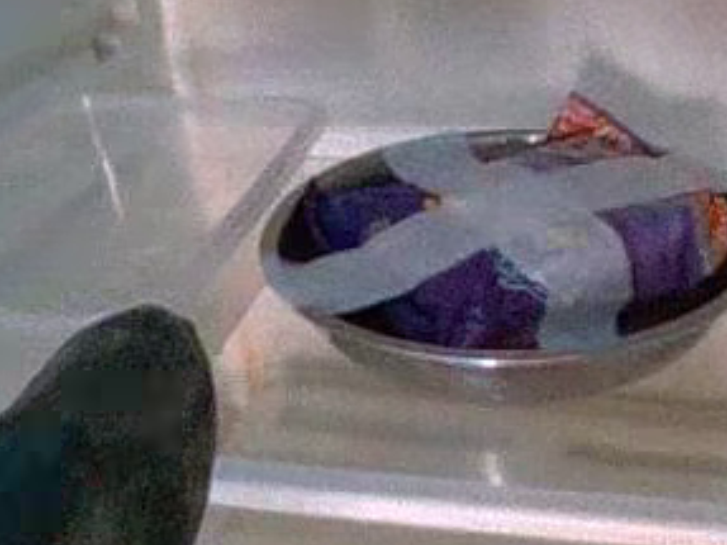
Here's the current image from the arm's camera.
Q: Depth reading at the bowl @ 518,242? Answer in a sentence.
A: The bowl @ 518,242 has a depth from the camera of 29.5 cm.
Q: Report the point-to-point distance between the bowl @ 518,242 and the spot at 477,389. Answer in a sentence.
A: From the bowl @ 518,242 to the spot at 477,389 it is 4.8 cm.
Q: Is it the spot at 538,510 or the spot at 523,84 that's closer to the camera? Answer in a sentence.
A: Of the spot at 538,510 and the spot at 523,84, the shallower in depth is the spot at 538,510.
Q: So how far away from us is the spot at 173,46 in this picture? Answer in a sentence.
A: Looking through the camera, the spot at 173,46 is about 46.0 cm away.
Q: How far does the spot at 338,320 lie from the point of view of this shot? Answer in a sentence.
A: From the viewpoint of this photo, the spot at 338,320 is 28.4 cm away.
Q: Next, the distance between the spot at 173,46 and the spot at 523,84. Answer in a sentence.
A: The spot at 523,84 lies at a distance from the spot at 173,46 of about 15.4 cm.
